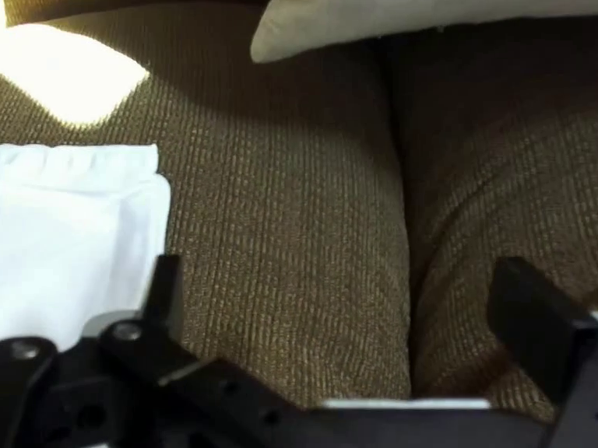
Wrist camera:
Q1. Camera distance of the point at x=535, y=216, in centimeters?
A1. about 32.2 cm

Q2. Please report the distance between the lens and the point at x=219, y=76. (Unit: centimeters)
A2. about 36.1 cm

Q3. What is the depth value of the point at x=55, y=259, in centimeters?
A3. about 25.3 cm

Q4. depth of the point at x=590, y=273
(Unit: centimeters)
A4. about 29.4 cm

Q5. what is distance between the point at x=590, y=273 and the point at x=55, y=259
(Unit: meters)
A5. about 0.254 m

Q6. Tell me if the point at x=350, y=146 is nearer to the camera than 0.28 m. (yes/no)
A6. no

